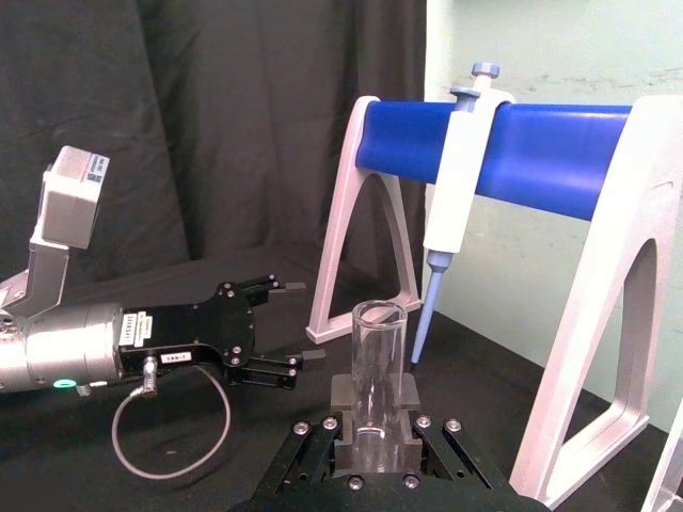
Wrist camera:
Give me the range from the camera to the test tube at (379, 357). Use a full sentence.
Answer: The test tube at (379, 357) lies at roughly 14.3 cm from the camera.
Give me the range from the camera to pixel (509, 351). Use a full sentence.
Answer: Pixel (509, 351) lies at roughly 47.4 cm from the camera.
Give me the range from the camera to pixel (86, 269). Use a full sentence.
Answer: Pixel (86, 269) lies at roughly 66.6 cm from the camera.
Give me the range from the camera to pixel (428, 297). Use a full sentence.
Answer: Pixel (428, 297) lies at roughly 34.1 cm from the camera.
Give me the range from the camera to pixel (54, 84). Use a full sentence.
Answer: Pixel (54, 84) lies at roughly 56.0 cm from the camera.
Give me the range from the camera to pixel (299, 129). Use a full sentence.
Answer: Pixel (299, 129) lies at roughly 76.9 cm from the camera.
